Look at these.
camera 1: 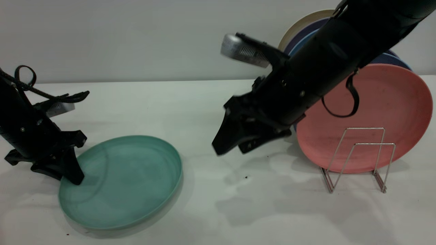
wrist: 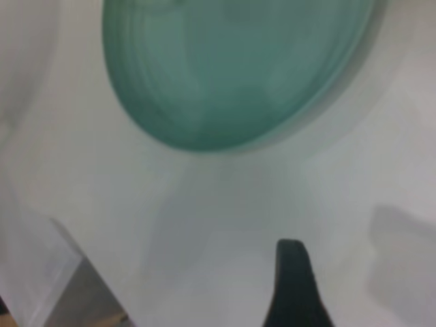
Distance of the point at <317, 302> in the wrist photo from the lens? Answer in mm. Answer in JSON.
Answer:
{"result_mm": 91}
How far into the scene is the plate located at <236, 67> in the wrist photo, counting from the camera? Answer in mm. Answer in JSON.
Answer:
{"result_mm": 280}
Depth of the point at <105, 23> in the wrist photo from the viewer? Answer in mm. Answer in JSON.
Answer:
{"result_mm": 335}
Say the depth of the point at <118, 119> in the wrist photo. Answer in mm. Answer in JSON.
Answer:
{"result_mm": 339}
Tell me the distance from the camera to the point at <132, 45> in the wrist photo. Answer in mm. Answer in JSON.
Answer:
{"result_mm": 327}
